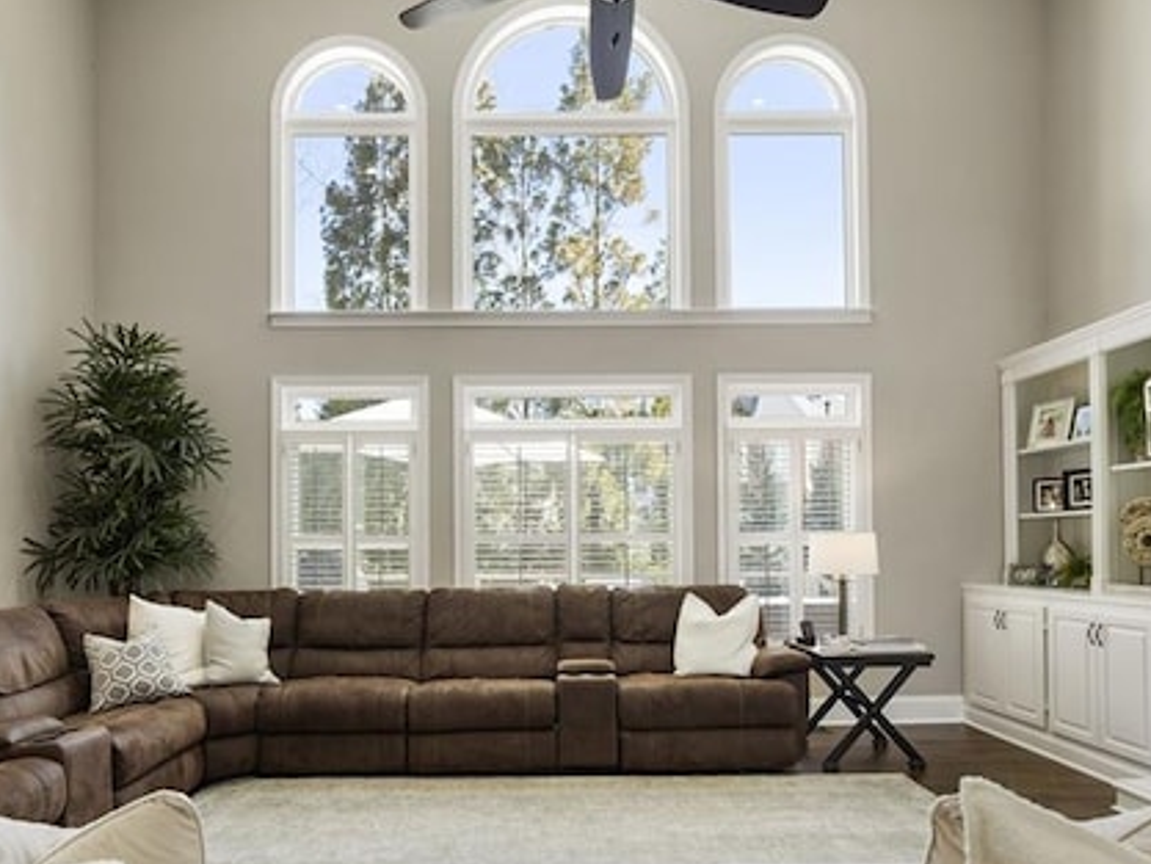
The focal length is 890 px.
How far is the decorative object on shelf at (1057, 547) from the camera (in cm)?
547.3
